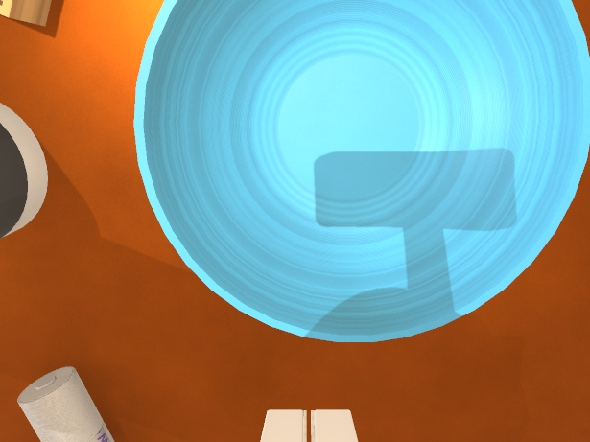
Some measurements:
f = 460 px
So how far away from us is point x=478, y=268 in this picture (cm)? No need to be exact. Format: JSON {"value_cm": 17}
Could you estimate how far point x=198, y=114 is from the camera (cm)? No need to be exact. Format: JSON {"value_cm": 17}
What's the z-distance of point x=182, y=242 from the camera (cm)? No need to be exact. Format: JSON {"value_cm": 16}
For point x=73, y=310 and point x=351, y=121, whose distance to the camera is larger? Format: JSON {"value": "point x=73, y=310"}
